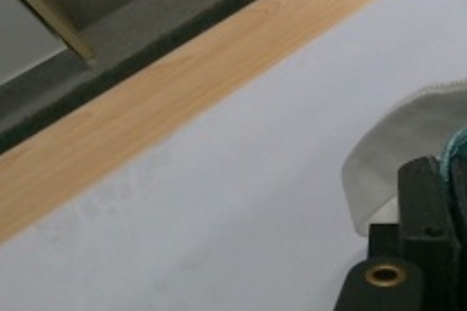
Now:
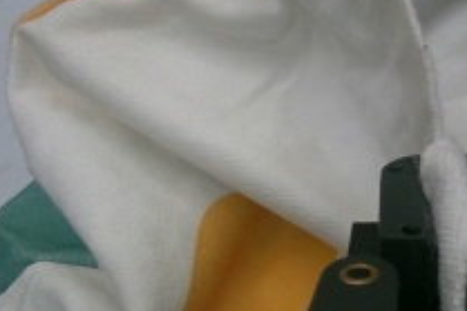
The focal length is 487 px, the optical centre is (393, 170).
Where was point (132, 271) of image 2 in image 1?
out of view
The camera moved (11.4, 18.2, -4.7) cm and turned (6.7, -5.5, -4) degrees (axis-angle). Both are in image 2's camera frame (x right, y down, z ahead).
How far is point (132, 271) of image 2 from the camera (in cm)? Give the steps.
In image 1: out of view, so can't triangulate
Depth by eye ~ 12.6 cm
